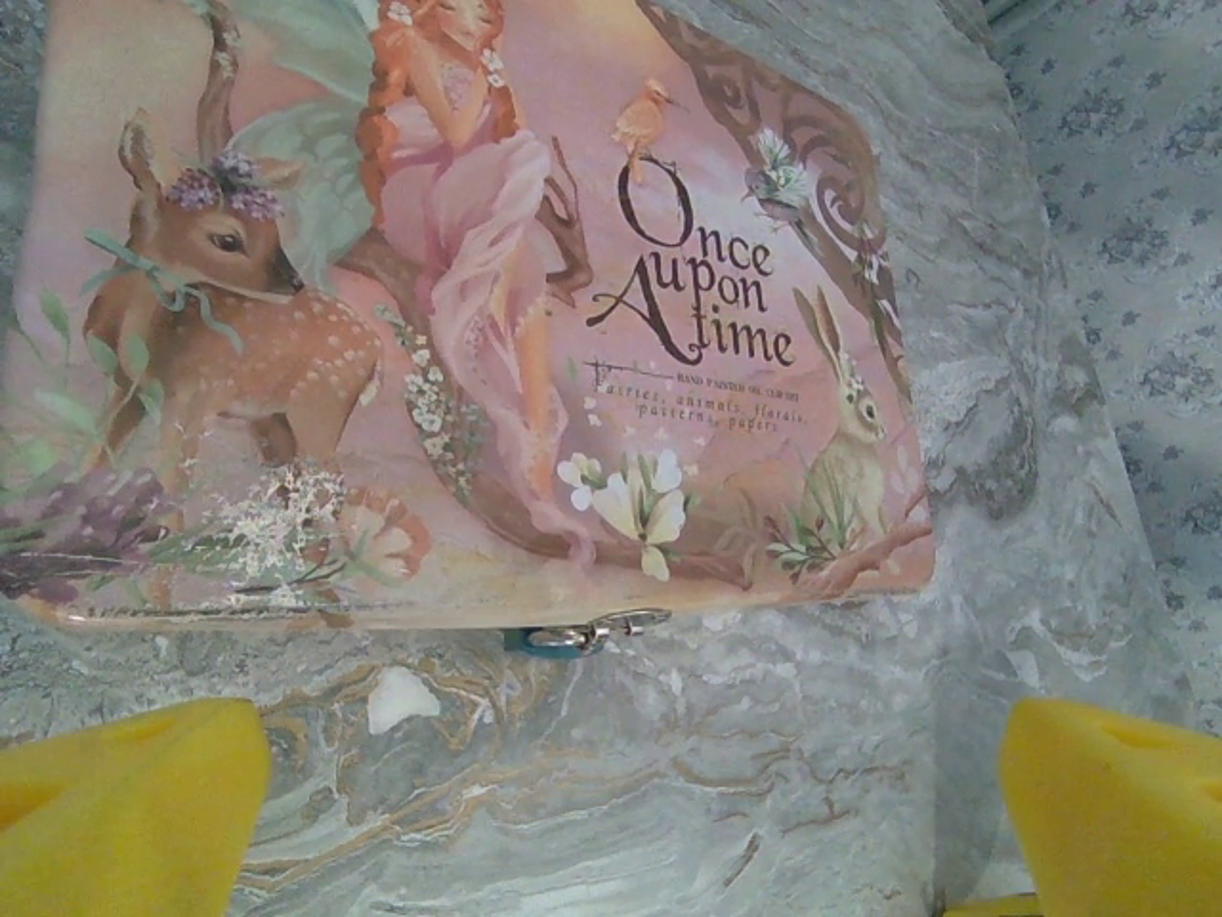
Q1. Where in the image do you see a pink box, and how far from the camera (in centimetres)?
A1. x=480, y=308, 16.5 centimetres

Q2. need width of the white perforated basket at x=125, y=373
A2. not in this picture

